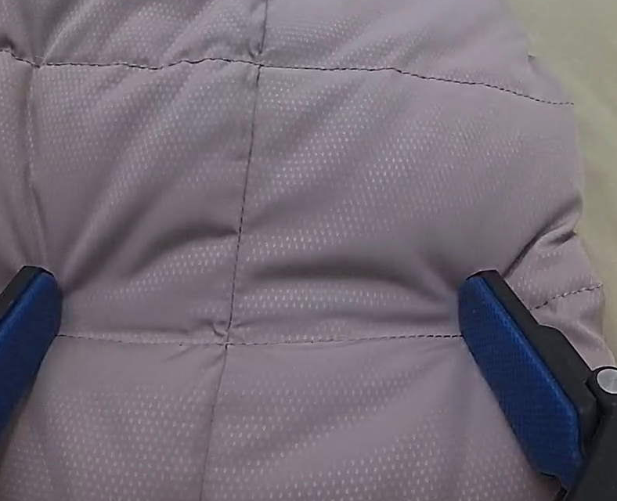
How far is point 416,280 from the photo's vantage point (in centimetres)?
11.6

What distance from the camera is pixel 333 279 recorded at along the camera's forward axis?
11.3 cm

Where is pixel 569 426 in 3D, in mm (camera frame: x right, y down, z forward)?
(44, 32, 69)

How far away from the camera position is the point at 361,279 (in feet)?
0.373

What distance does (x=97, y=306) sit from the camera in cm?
10.7

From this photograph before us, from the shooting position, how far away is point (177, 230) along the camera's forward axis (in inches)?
4.34

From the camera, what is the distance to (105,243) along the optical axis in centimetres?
10.8

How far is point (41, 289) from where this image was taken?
9.8cm

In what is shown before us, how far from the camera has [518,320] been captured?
9.4 cm

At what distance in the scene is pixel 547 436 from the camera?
0.077m

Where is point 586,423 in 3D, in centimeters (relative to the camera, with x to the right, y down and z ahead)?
(4.6, 3.1, 6.8)
